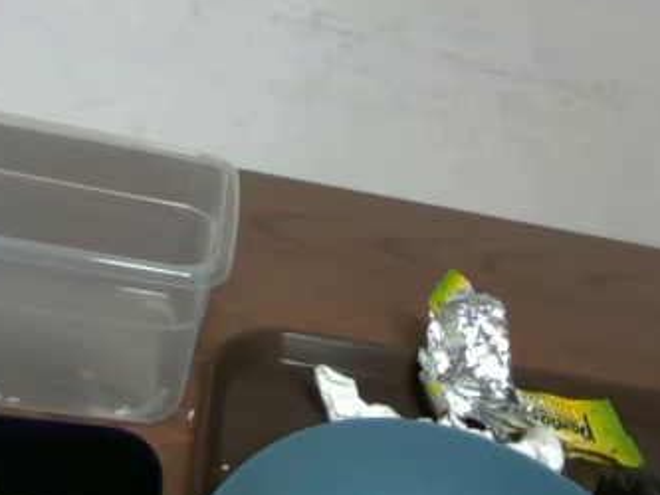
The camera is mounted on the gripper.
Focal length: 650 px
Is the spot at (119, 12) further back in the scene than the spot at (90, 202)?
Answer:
Yes.
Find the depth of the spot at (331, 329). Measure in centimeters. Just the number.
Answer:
42.8
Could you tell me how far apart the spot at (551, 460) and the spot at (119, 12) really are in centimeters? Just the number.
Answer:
47.0
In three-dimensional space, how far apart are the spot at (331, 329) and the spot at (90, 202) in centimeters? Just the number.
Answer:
17.3
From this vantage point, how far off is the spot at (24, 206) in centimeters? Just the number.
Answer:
36.6
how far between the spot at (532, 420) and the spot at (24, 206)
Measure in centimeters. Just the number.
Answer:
31.3
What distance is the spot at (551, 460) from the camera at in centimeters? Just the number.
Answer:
31.2
